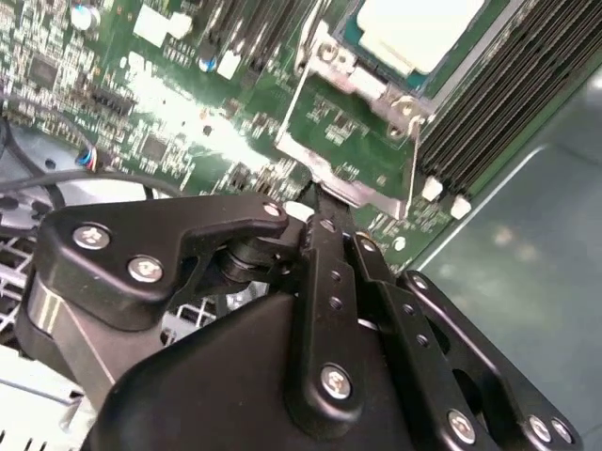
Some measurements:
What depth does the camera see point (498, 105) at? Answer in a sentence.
The camera sees point (498, 105) at a depth of 18.4 centimetres.
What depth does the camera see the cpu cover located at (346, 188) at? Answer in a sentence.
The camera's distance to the cpu cover located at (346, 188) comes out to 15.5 centimetres.
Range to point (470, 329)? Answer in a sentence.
The range from the camera to point (470, 329) is 10.6 centimetres.
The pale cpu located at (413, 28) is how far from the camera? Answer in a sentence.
The range from the camera to the pale cpu located at (413, 28) is 15.9 centimetres.
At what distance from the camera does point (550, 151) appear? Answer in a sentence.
Relative to the camera, point (550, 151) sits at a depth of 18.1 centimetres.
